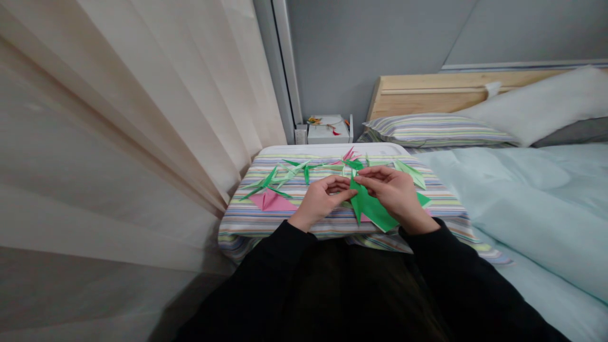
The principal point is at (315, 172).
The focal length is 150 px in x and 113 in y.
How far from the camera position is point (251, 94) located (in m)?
0.431

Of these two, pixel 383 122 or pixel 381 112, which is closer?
pixel 383 122

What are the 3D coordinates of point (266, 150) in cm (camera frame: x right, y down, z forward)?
(-17.2, -10.3, 53.0)

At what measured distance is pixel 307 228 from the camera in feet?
0.821

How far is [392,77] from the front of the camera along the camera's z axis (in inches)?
37.37

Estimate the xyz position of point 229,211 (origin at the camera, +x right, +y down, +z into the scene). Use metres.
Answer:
(-0.180, 0.109, 0.316)

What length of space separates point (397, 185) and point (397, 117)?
0.827 meters

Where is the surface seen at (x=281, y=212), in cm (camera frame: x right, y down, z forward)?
(-7.0, 10.9, 31.1)

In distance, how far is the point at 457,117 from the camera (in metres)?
0.827

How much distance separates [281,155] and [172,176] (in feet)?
0.889

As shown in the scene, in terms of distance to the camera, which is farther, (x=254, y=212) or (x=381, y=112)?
(x=381, y=112)

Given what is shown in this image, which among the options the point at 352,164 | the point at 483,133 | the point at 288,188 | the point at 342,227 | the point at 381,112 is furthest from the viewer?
the point at 381,112

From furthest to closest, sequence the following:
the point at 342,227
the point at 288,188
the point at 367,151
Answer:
the point at 367,151
the point at 288,188
the point at 342,227

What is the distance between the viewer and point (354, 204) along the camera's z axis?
10.82 inches

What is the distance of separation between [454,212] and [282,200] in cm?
35.4

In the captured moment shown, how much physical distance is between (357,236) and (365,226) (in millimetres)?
120

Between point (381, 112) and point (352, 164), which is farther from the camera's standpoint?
point (381, 112)

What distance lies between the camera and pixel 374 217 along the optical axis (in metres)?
0.287

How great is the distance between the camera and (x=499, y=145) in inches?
36.04

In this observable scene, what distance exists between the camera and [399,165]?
405mm

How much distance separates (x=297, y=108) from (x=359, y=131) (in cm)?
65.7

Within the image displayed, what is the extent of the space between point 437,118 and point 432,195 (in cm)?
76.2

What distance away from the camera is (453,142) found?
2.738 ft
